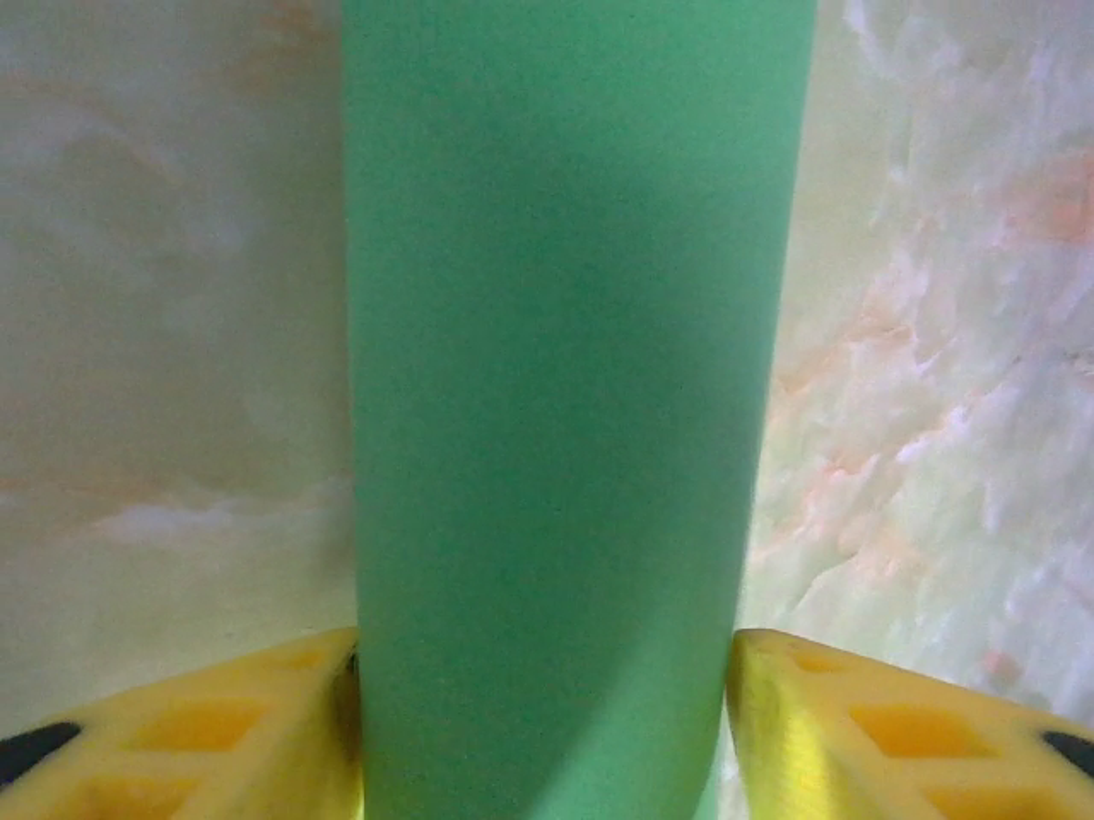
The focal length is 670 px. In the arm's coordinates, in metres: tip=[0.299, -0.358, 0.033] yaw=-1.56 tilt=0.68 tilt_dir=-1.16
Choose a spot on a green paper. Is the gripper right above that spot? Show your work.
Green paper: pixel (571, 169)
Going straight down, the gripper lands at: (554, 619)
Gap right in the image ≈ -0.009 m (measured in the arm's xy plane; from this camera angle, the point appears right of the landing spot)
Gap up in the image ≈ 0.059 m
Image right, in the arm's axes = (cos(yaw), sin(yaw)) = (cos(-1.56), sin(-1.56)) = (0.011, -1.000)
Image up, in the arm's axes = (-sin(yaw), cos(yaw)) = (1.000, 0.011)
Move = gap right × image right + gap up × image up = -0.009 × (0.011, -1.000) + 0.059 × (1.000, 0.011) = (0.059, 0.010) m
Target = tip + move = (0.299, -0.358) + (0.059, 0.010) = (0.358, -0.348) m
Distance to move = √(0.059² + 0.010²) = 0.060 m
Lined up (within 0.02 m)? 0.060 ≥ 0.02, so no
